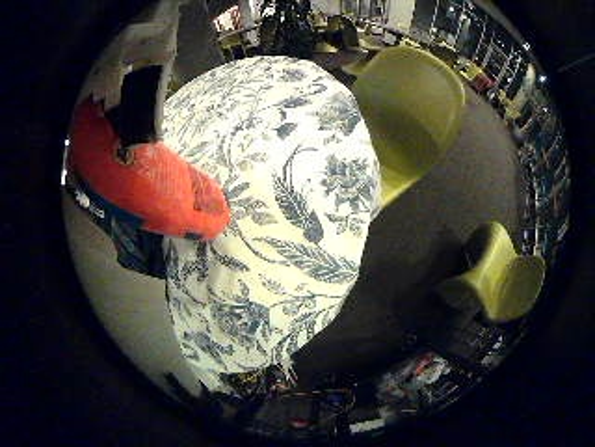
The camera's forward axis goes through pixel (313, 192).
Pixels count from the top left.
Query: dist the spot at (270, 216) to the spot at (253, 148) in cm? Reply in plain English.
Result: The segment joining the spot at (270, 216) and the spot at (253, 148) has a length of 11.2cm.
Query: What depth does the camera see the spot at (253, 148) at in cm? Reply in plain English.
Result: Seen from the camera, the spot at (253, 148) lies at a depth of 20.2cm.
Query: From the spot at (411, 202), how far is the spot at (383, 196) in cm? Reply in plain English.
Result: Straight-line distance, the spot at (411, 202) to the spot at (383, 196): 69.8cm.
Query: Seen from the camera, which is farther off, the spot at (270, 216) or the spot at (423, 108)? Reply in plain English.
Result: Of the two, the spot at (270, 216) and the spot at (423, 108), the farther is the spot at (423, 108).
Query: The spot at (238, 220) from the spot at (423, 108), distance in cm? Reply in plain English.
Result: As the crow flies, the spot at (238, 220) to the spot at (423, 108) is 60.8cm.
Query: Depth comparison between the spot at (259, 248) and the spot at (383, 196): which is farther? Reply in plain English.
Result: Between the spot at (259, 248) and the spot at (383, 196), the greater distance from the camera belongs to the spot at (383, 196).
